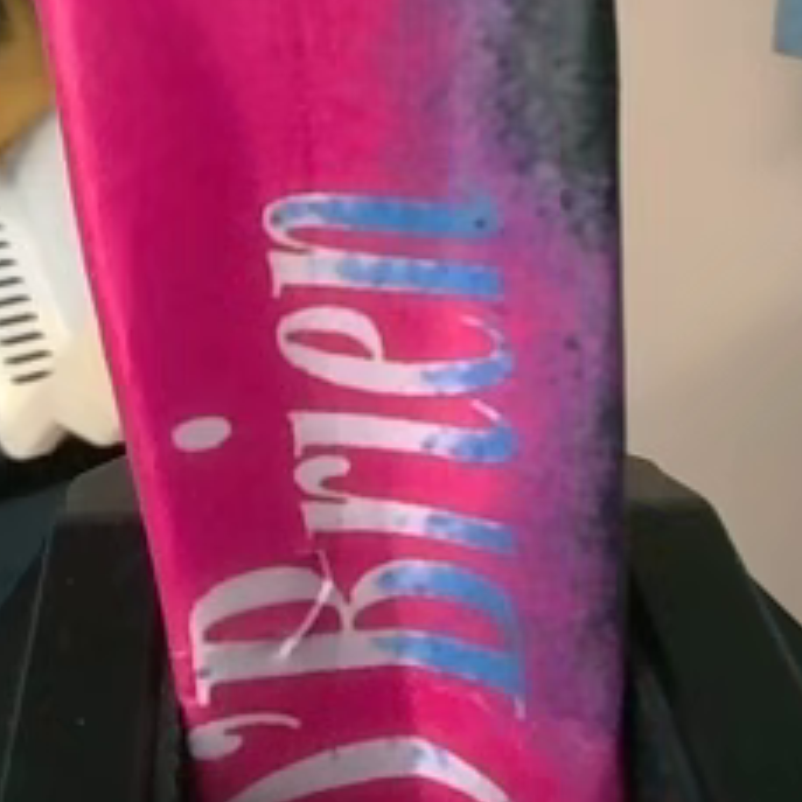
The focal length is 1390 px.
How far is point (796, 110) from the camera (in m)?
0.34
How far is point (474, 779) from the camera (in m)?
0.07
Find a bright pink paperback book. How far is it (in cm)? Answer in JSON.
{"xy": [348, 246], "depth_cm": 6.1}
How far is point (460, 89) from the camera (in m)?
0.06
